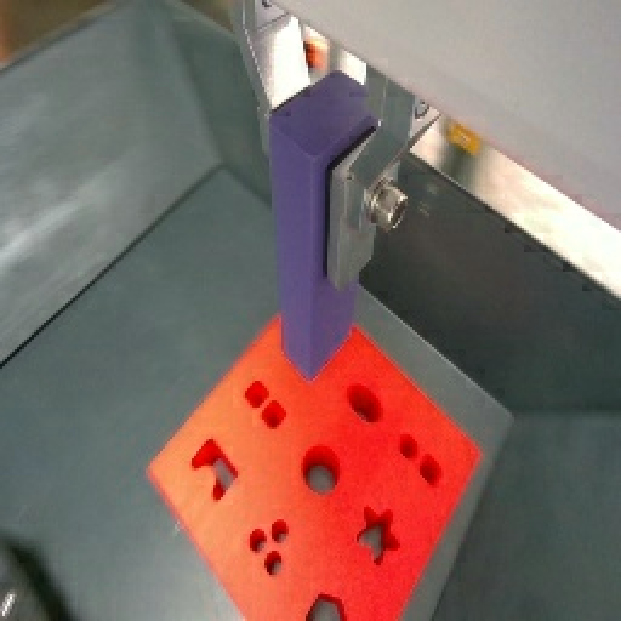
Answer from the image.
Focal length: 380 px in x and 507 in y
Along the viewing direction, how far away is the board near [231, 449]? about 36.7 cm
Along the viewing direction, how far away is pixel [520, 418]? about 43.1 cm
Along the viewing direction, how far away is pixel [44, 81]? about 47.3 cm
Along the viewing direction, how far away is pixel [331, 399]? about 39.0 cm
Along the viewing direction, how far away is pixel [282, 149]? about 22.5 cm
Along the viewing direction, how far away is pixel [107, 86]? about 51.1 cm
